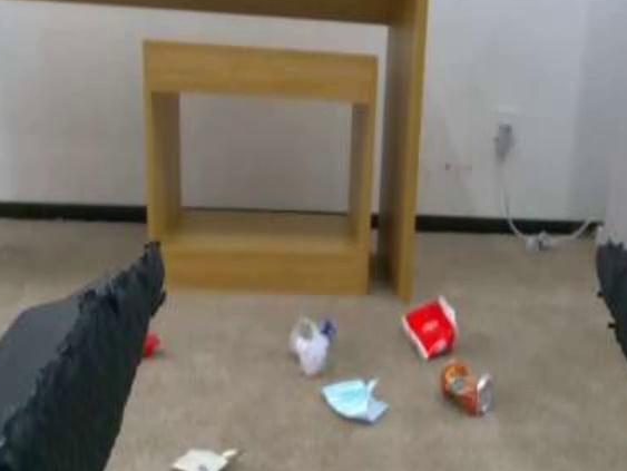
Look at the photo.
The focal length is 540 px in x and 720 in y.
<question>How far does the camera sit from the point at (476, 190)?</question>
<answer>203 cm</answer>
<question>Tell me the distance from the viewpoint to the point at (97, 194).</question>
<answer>193 cm</answer>
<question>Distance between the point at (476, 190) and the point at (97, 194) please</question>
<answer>140 cm</answer>
